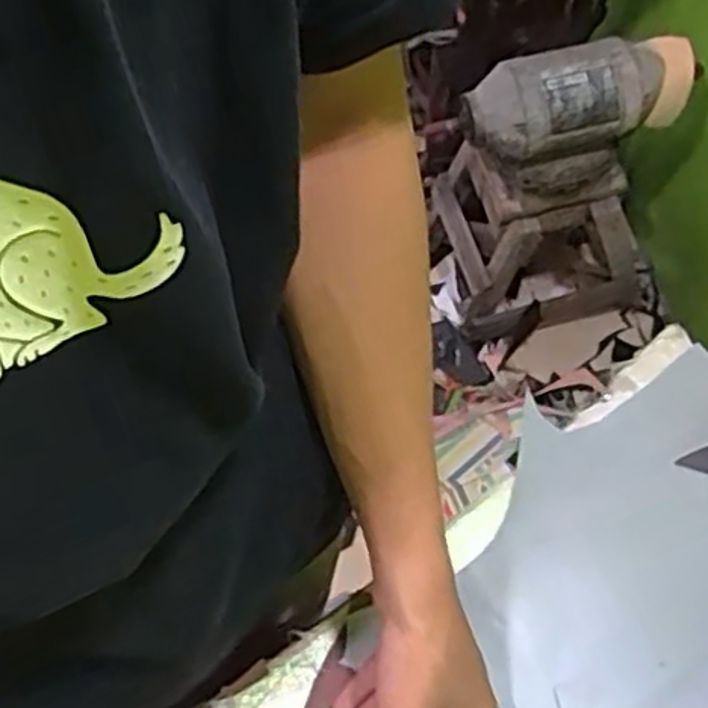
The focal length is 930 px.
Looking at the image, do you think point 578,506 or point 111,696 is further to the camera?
point 578,506

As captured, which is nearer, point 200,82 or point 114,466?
point 200,82

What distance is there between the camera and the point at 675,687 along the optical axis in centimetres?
55.4

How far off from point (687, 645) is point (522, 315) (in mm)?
954

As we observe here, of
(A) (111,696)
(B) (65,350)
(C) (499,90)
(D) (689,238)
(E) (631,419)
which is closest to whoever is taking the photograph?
(B) (65,350)

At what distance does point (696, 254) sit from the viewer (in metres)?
1.370

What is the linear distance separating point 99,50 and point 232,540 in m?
0.271

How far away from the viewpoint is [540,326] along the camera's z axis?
148.3 centimetres

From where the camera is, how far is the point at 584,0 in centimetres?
137.2

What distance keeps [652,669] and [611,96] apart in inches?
29.82

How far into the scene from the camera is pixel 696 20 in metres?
1.238

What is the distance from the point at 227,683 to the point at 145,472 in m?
0.263

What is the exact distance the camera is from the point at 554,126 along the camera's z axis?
1.120m

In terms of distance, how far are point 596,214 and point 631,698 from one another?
845 millimetres

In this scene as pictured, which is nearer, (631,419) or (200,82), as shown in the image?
(200,82)

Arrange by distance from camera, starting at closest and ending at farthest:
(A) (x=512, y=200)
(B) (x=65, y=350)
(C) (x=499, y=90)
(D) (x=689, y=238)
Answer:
(B) (x=65, y=350), (C) (x=499, y=90), (A) (x=512, y=200), (D) (x=689, y=238)

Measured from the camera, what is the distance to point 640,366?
0.670 metres

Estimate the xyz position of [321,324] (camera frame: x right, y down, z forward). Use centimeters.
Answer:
(-1.5, -1.4, 43.9)

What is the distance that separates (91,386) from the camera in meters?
0.314

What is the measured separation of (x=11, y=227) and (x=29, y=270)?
0.67 inches

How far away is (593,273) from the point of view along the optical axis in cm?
149.9

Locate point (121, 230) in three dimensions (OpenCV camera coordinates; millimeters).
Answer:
(-67, -35, 271)

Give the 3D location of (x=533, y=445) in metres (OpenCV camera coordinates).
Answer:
(0.124, 0.063, 0.641)
